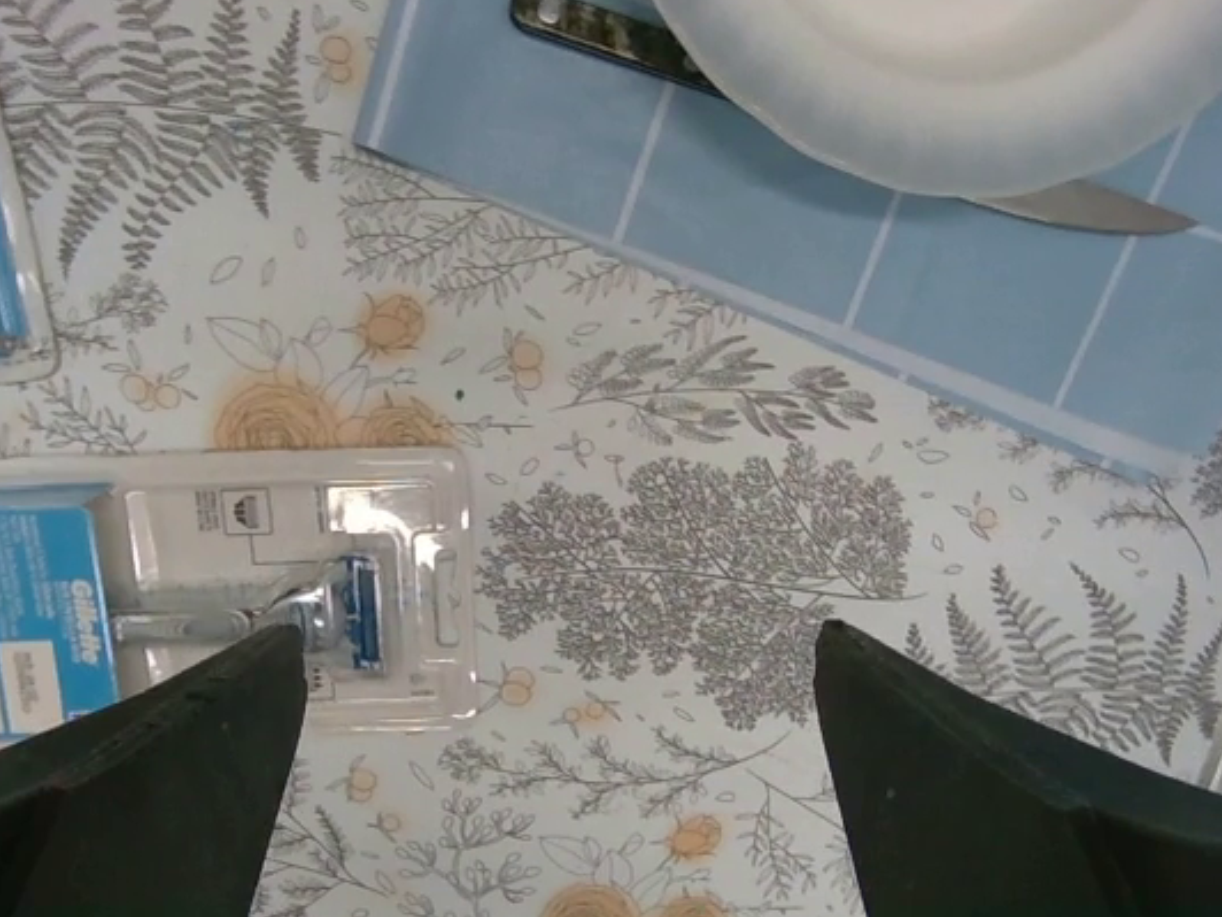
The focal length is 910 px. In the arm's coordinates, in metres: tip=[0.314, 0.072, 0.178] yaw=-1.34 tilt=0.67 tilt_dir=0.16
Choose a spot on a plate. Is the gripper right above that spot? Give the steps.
Plate: pixel (952, 81)
Where the gripper would land: (537, 485)
Error right in the picture ≈ 0.120 m
Error up in the picture ≈ 0.124 m
Picture right, in the arm's axes = (cos(yaw), sin(yaw)) = (cos(-1.34), sin(-1.34)) = (0.229, -0.973)
Picture up, in the arm's axes = (-sin(yaw), cos(yaw)) = (0.973, 0.229)
Move = error right × picture right + error up × picture up = 0.120 × (0.229, -0.973) + 0.124 × (0.973, 0.229) = (0.148, -0.088) m
Goal = tip + move = (0.314, 0.072) + (0.148, -0.088) = (0.462, -0.016) m
Length of the move = √(0.148² + (-0.088)²) = 0.172 m
Lined up (within 0.02 m)? 0.172 ≥ 0.02, so no
